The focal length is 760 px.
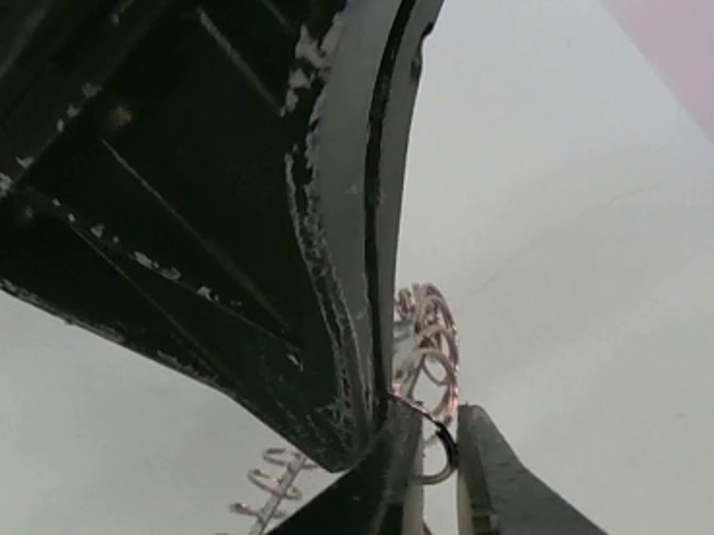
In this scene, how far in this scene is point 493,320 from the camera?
1.607ft

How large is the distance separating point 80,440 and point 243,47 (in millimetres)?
318

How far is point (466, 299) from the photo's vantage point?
492mm

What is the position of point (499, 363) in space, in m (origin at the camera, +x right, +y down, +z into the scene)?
(0.091, 0.061, 0.473)

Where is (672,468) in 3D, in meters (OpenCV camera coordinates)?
(0.207, 0.132, 0.470)

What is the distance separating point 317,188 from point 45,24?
0.125ft

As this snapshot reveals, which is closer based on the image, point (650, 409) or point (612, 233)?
point (650, 409)

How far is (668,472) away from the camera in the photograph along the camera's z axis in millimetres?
469

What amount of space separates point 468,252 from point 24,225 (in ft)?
1.328

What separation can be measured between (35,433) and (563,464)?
0.954 feet

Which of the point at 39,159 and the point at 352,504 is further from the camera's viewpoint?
the point at 39,159

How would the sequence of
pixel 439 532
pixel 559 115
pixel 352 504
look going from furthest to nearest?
pixel 559 115 > pixel 439 532 > pixel 352 504

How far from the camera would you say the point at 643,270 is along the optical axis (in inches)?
21.99

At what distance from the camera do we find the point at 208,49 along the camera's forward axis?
99 mm

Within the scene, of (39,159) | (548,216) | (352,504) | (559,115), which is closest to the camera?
(352,504)

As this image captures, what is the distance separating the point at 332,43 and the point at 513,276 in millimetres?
437

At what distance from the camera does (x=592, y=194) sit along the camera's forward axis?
583 millimetres

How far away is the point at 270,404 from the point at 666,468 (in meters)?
0.401

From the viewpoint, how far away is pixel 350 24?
0.093 meters

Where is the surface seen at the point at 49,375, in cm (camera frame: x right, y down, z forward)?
(-14.8, 5.3, 38.3)

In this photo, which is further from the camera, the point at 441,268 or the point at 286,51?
the point at 441,268

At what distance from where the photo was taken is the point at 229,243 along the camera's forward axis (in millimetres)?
124

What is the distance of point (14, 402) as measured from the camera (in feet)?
1.217
